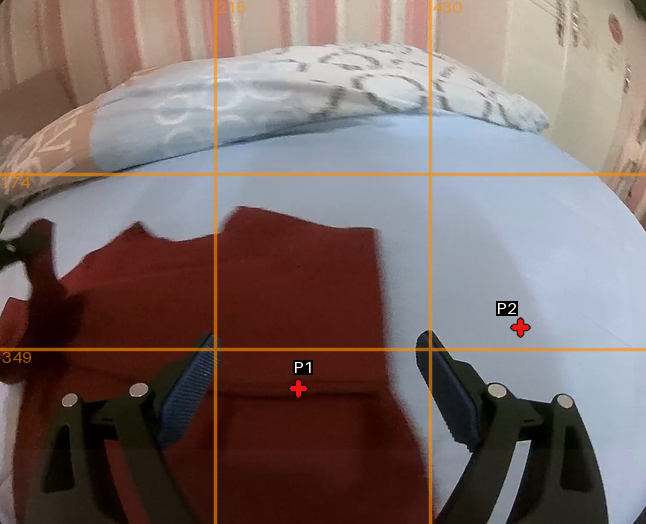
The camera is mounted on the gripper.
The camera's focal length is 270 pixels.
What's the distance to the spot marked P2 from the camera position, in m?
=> Depth: 0.203 metres.
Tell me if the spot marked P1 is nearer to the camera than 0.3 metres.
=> Yes
